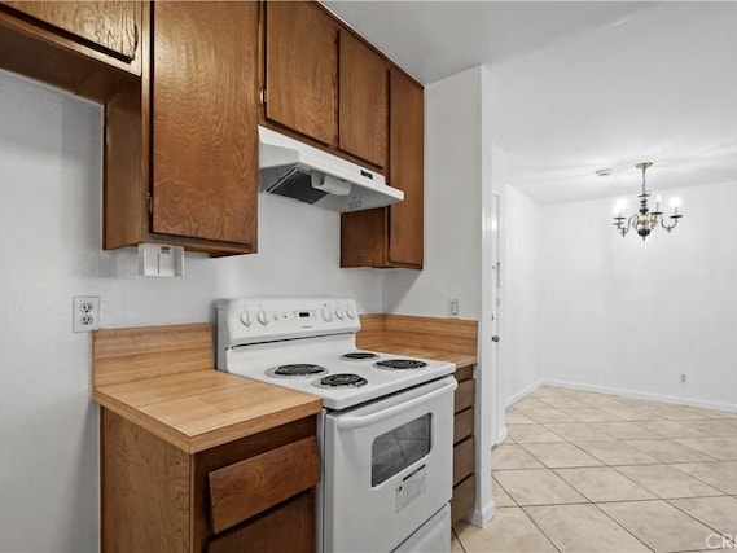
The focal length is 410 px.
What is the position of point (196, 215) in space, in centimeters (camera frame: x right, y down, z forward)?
(-55, -19, 129)

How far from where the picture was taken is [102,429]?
1358mm

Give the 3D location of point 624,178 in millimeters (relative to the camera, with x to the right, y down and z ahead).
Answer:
(2617, -1004, 4161)

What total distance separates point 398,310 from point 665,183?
12.2 feet

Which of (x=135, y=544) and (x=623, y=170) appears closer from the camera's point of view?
(x=135, y=544)

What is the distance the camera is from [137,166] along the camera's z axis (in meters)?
1.20

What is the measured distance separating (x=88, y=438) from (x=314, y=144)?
136cm

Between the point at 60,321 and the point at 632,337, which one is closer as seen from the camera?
the point at 60,321

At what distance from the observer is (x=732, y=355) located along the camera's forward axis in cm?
423

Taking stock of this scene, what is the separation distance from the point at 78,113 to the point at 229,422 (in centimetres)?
114

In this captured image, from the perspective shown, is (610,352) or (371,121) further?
(610,352)

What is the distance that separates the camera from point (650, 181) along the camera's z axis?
431 cm

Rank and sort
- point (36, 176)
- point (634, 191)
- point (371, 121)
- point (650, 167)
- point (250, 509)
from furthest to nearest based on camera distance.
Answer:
point (634, 191) > point (650, 167) > point (371, 121) > point (36, 176) > point (250, 509)

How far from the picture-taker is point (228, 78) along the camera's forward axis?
4.55 ft

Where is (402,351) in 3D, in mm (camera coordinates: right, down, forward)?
(185, 413, 2237)

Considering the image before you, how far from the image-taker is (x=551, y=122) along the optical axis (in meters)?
2.86

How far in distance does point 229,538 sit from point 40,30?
133 cm

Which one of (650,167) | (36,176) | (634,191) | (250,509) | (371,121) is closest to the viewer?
(250,509)

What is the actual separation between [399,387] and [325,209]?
113 cm

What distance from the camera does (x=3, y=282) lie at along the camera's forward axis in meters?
1.19

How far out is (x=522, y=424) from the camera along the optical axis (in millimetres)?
3750

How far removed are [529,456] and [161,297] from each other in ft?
9.10

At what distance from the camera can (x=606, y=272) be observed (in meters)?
4.93
